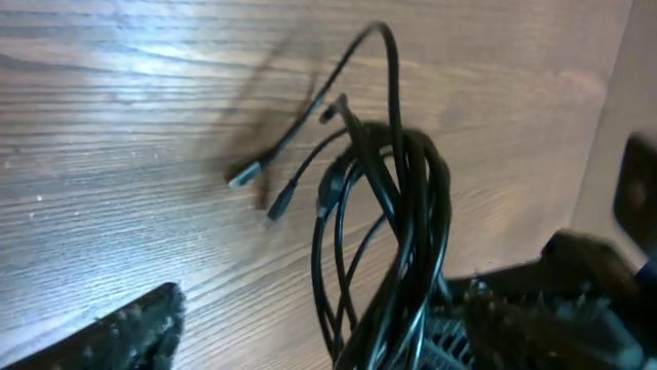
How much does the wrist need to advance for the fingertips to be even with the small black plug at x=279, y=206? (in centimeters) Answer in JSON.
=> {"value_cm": 17.6}
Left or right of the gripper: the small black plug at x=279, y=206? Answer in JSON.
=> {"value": "left"}
